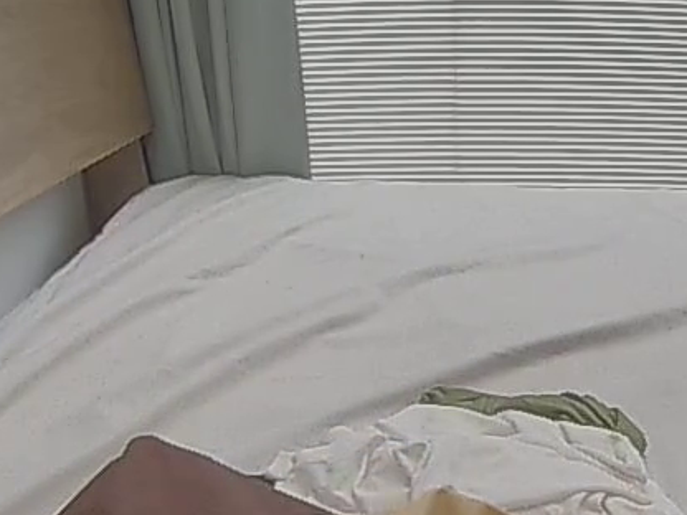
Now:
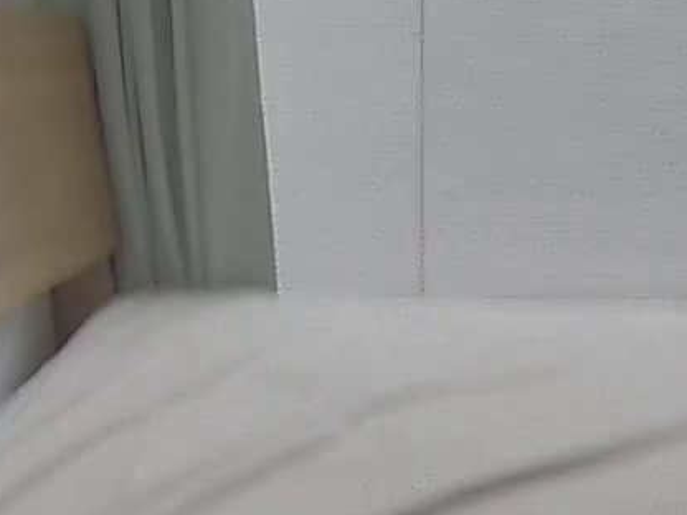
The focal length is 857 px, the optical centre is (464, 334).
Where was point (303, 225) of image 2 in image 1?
[336, 108]
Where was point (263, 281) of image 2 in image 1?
[296, 164]
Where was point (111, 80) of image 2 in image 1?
out of view
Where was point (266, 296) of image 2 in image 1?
[300, 178]
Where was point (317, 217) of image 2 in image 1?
[352, 101]
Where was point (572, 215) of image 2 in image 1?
[610, 99]
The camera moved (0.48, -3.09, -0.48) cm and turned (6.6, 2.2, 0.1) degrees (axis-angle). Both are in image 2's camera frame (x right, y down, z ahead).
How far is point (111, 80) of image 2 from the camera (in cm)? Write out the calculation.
Same point in image 1: out of view, so can't triangulate
Depth ~ 129.0 cm
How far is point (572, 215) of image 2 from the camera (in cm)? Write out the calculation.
Same point in image 1: (610, 99)
Lens distortion: too large to triangulate
Depth ~ 153.8 cm
